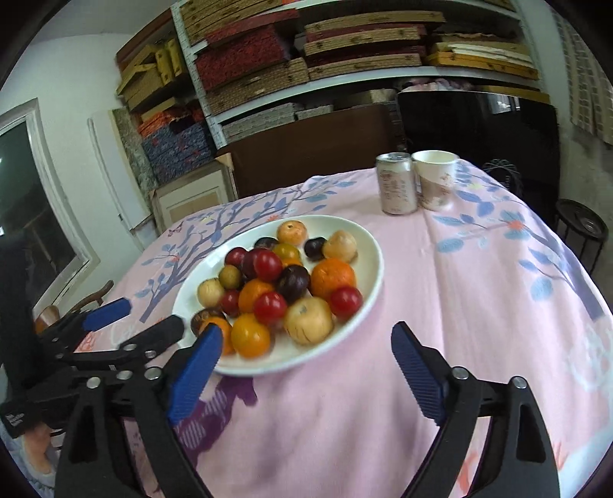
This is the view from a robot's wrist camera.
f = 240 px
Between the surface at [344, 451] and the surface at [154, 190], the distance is 64.8 in.
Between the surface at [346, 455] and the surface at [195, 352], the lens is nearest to the surface at [195, 352].
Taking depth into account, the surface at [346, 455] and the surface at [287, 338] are 4.8 in apart.
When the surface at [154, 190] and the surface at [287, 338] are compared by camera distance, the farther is the surface at [154, 190].
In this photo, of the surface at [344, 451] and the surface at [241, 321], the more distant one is the surface at [241, 321].
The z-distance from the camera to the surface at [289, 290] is 8.3 in.
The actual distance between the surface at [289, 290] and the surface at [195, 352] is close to 5.2 in.
